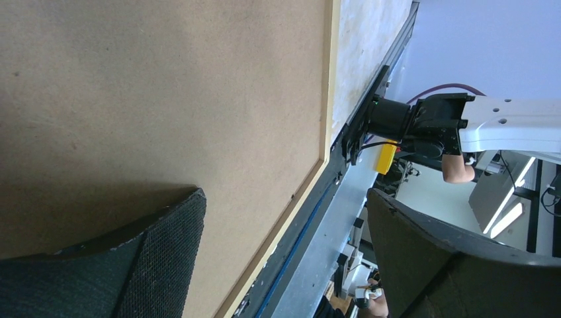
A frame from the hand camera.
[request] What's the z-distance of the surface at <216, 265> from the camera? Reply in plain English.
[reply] The camera sees the surface at <216, 265> at a depth of 20.7 cm.
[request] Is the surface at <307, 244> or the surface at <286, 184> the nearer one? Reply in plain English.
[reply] Looking at the surface at <307, 244> and the surface at <286, 184>, what sits nearer the lens is the surface at <286, 184>.
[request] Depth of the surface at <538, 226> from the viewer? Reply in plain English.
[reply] The surface at <538, 226> lies at roughly 344.8 cm from the camera.
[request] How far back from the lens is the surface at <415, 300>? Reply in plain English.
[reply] The camera is separated from the surface at <415, 300> by 9.2 cm.
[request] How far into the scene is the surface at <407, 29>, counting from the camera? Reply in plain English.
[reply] The surface at <407, 29> sits 59.1 cm from the camera.
